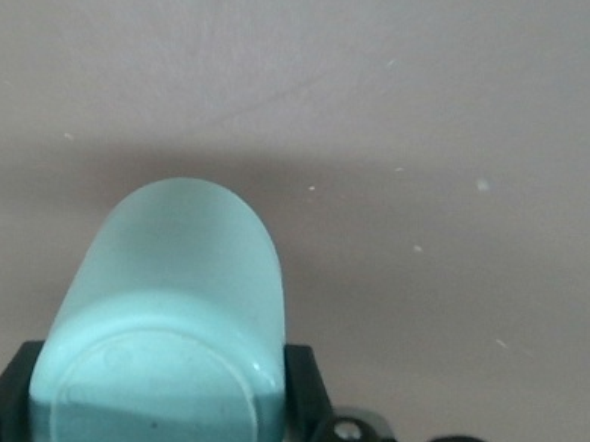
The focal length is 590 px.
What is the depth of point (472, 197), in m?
0.275
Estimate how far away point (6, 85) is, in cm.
27.4
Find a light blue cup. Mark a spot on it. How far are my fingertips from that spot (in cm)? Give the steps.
Where the fingertips would meet: at (170, 373), depth ≈ 16.4 cm
Light blue cup: at (156, 383), depth ≈ 12.0 cm
Forward = object depth − fingertip depth = 12.0 − 16.4 = -4.4 cm
Right of the fingertips ≈ 0.0 cm
Down from the fingertips ≈ -1.4 cm
Straight-line distance = √(forward² + right² + down²) = √((-4.4)² + 0.0² + (-1.4)²) = 4.6 cm
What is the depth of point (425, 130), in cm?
27.2
